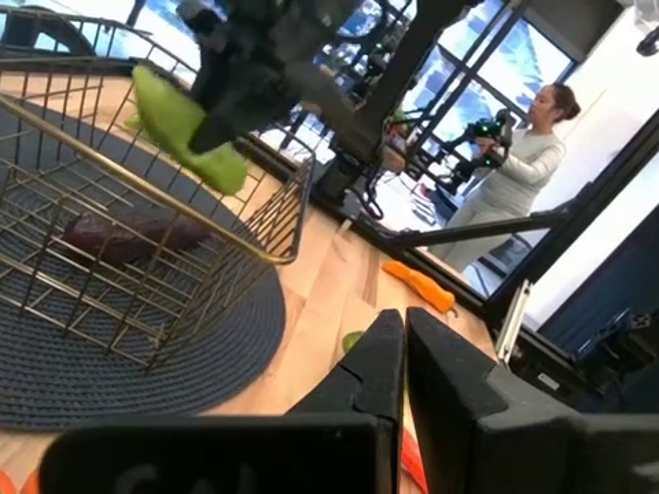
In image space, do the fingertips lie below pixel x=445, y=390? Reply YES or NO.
NO
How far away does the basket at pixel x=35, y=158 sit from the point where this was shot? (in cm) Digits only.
38.3
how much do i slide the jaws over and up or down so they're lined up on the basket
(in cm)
left by 29.6, then up by 0.1
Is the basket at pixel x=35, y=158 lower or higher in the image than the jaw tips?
higher
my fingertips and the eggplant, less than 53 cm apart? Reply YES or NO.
YES
